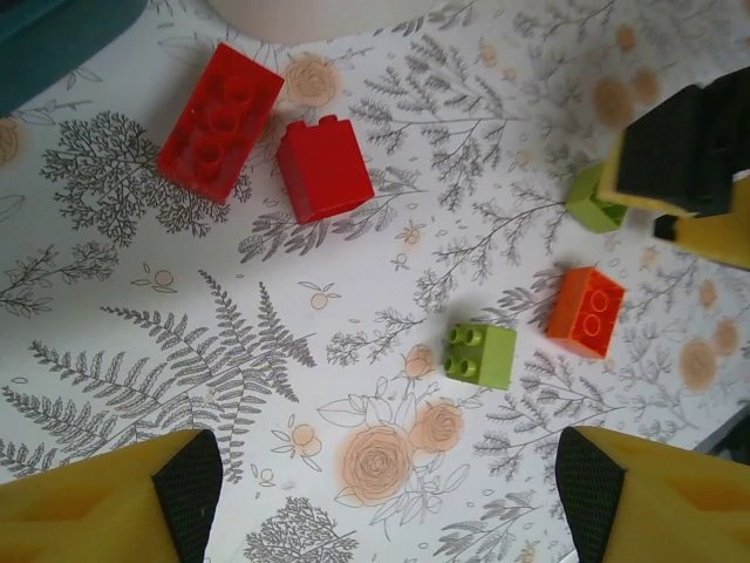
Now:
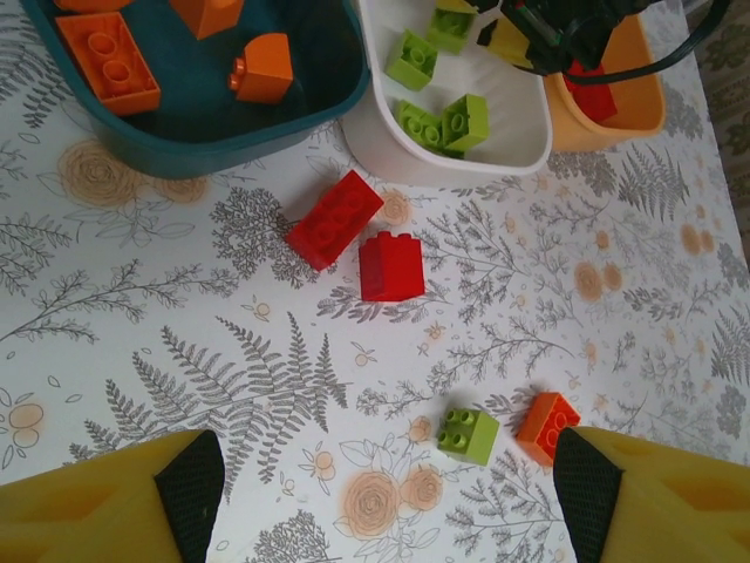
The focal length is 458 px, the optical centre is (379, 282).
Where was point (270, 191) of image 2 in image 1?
[119, 112]
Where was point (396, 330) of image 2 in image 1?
[357, 248]
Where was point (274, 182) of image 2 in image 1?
[122, 96]
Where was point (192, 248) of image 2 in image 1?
[33, 227]
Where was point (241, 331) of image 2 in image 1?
[143, 315]
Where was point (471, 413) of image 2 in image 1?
[477, 330]
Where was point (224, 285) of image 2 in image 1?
[98, 264]
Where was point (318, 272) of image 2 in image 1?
[225, 206]
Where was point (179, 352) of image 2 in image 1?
[66, 368]
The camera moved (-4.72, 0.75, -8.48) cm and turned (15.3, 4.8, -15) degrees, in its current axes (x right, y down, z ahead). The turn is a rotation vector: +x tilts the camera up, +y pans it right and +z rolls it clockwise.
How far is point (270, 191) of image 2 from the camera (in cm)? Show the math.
In image 1: (119, 112)
Lens distortion: small
With the camera's turn undone = (119, 112) rotated by (-15.3, -4.8, 15) degrees = (126, 173)
Shift in x = 126 - 270 = -144 px
Pixels from centre = 126 - 379 = -253 px
Depth = (focal length × move right - pixels from centre × move ahead) / shift = (458 × (-4.72) - (-253) × (-8.48)) / (-144) = (-2161.76 - 2145.44) / (-144) = -4307.2 / (-144) = 29.9 cm
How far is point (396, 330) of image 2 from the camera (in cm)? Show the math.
In image 1: (357, 248)
Lens distortion: small
With the camera's turn undone = (357, 248) rotated by (-15.3, -4.8, 15) degrees = (311, 360)
Shift in x = 311 - 396 = -85 px
Pixels from centre = 311 - 379 = -68 px
Depth = (focal length × move right - pixels from centre × move ahead) / shift = (458 × (-4.72) - (-68) × (-8.48)) / (-85) = (-2161.76 - 576.64) / (-85) = -2738.4 / (-85) = 32.2 cm
